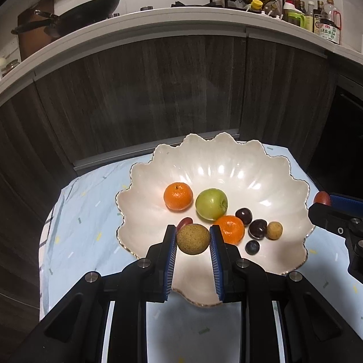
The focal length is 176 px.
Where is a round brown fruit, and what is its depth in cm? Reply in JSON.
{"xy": [192, 238], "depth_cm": 10.8}
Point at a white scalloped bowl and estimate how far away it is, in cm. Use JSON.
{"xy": [269, 174], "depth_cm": 29.6}
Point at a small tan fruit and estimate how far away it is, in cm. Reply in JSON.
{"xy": [274, 230], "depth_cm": 23.1}
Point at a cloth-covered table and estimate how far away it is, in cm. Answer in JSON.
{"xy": [80, 220], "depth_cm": 28.5}
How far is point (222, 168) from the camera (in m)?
0.333
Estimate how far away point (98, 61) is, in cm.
30.8
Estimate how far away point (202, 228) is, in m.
0.115
